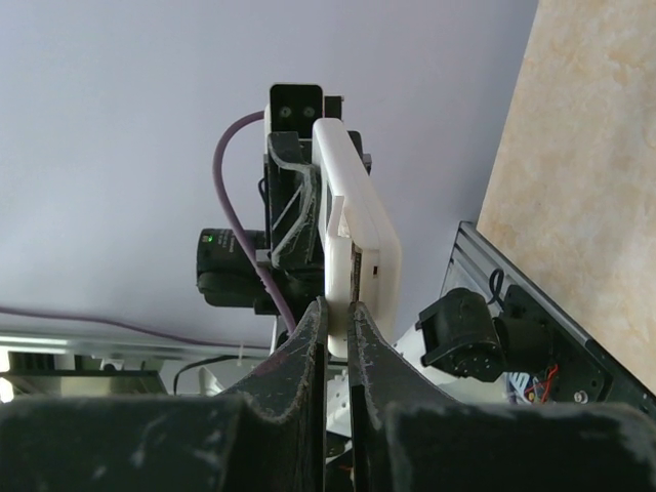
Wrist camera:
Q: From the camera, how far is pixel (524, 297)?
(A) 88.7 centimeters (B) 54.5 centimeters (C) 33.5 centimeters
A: (B) 54.5 centimeters
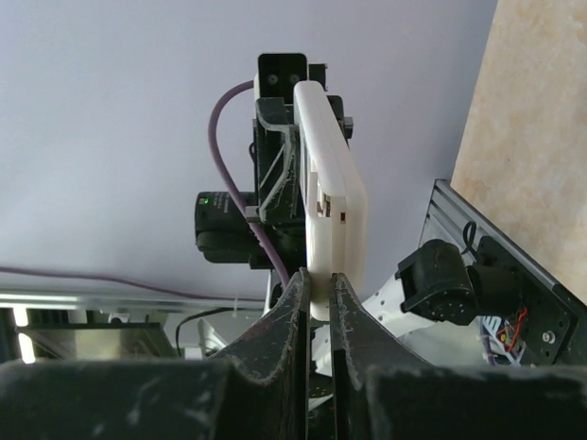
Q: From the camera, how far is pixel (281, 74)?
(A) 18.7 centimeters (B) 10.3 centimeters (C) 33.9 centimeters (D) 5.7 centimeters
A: (C) 33.9 centimeters
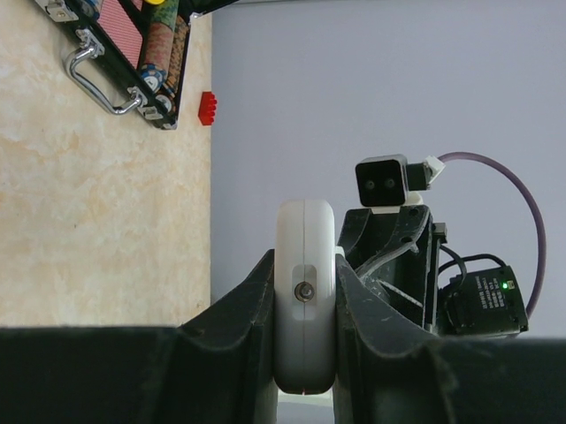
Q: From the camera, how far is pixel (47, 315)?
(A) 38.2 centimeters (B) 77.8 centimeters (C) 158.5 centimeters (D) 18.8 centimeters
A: (A) 38.2 centimeters
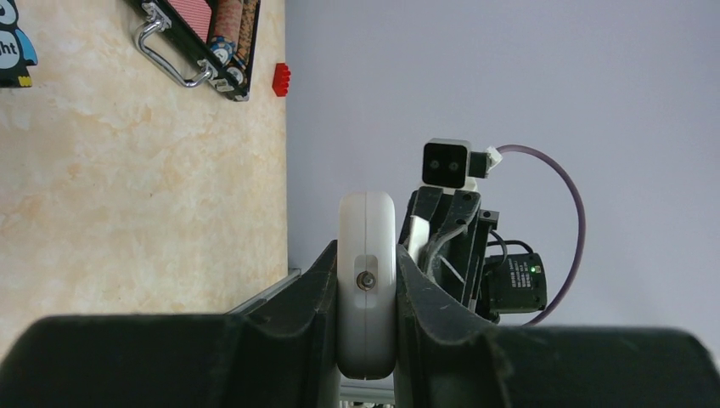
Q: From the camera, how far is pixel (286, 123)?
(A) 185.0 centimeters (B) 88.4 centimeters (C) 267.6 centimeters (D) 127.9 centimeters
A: (B) 88.4 centimeters
